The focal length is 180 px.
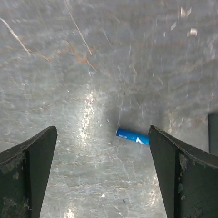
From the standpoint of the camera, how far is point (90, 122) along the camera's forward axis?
0.234 meters

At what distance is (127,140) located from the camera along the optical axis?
0.228 metres

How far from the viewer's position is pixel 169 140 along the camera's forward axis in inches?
4.30

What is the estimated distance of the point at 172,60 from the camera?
8.27 inches

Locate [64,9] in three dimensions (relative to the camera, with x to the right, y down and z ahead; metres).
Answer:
(-0.058, -0.129, 0.228)

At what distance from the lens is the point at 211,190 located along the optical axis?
6.6 cm

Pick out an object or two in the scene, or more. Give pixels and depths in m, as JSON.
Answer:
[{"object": "blue battery", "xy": [132, 136], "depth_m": 0.219}]

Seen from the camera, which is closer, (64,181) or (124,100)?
(124,100)

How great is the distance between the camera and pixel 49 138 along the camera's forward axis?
132 mm

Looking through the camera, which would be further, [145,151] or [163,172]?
[145,151]

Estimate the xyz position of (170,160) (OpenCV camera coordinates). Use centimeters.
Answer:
(3.6, 3.0, 10.4)

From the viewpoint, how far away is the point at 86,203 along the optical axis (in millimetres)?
245

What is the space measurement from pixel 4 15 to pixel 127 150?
0.252 meters

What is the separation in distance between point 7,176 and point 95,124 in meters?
0.162

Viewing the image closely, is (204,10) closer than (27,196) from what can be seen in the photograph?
No

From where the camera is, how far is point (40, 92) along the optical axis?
244 millimetres

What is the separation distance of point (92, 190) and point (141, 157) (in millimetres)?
82

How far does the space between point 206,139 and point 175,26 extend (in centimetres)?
13.8
